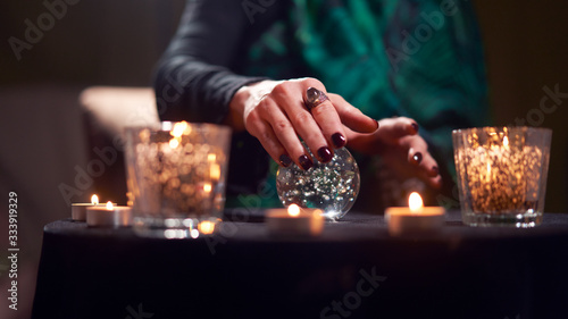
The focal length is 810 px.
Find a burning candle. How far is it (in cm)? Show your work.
Position in the image: (414, 217)
Endpoints: (385, 218), (443, 215)
Span in pixels = sqrt((443 - 385)^2 + (218 - 215)^2) = 58 px
Actual span ≈ 4.0 cm
Distance = focal length * actual span / span in pixels = 810 * 4.0 / 58 = 55.9 cm
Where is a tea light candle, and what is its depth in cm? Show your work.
Position in the image: (294, 221)
Endpoints: (266, 220), (323, 221)
Span in pixels = sqrt((323 - 266)^2 + (221 - 220)^2) = 57 px
Actual span ≈ 3.8 cm
Distance = focal length * actual span / span in pixels = 810 * 3.8 / 57 = 54.0 cm
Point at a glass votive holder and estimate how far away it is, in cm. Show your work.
Position in the image: (176, 177)
Endpoints: (160, 236), (190, 123)
Span in pixels = sqrt((190 - 160)^2 + (236 - 123)^2) = 117 px
Actual span ≈ 8.2 cm
Distance = focal length * actual span / span in pixels = 810 * 8.2 / 117 = 56.8 cm
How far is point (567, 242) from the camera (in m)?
0.563
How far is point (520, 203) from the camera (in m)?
0.609
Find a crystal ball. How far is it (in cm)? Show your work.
Position in the image: (322, 185)
Endpoints: (276, 189), (359, 181)
Span in pixels = sqrt((359 - 276)^2 + (189 - 181)^2) = 83 px
Actual span ≈ 7.3 cm
Distance = focal length * actual span / span in pixels = 810 * 7.3 / 83 = 71.2 cm
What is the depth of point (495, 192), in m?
0.610
